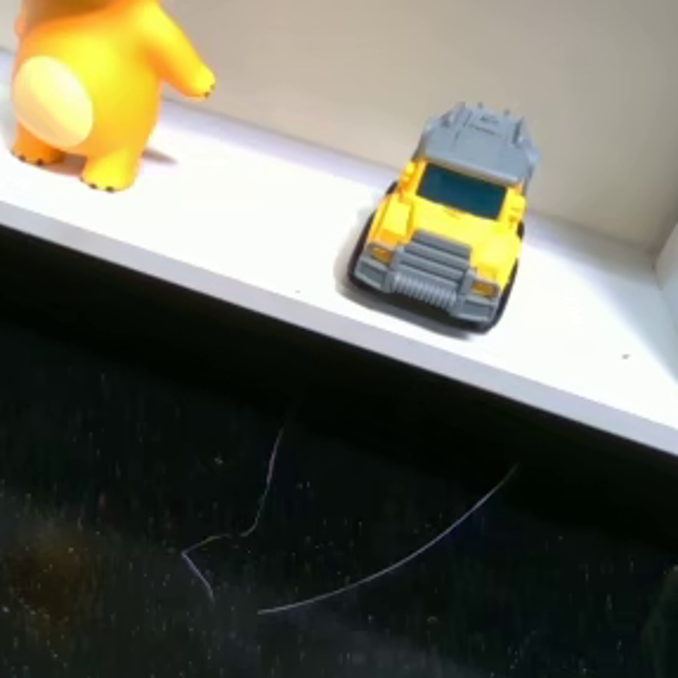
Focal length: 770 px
how wide the truck is?
a. 0.054 m
b. 0.084 m
-> a
What's the spatial distance between the truck at column 450, row 211 and the orange duck at column 83, row 69?
a. 0.098 m
b. 0.159 m
c. 0.259 m
d. 0.060 m
-> b
I'd like the distance from the camera to the orange duck.
a. 0.314 m
b. 0.520 m
-> a
At what distance from the camera does the truck appear?
a. 0.295 m
b. 0.491 m
-> a
